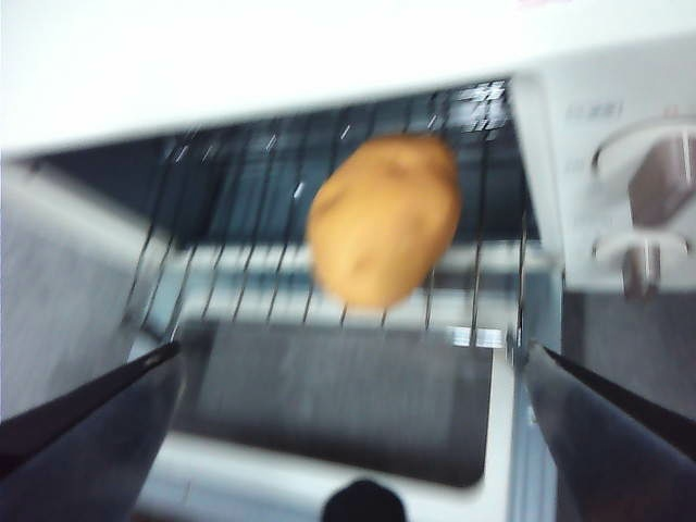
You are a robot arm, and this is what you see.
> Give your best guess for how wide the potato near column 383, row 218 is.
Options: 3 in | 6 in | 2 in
3 in
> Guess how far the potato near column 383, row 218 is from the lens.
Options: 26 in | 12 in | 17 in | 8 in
8 in
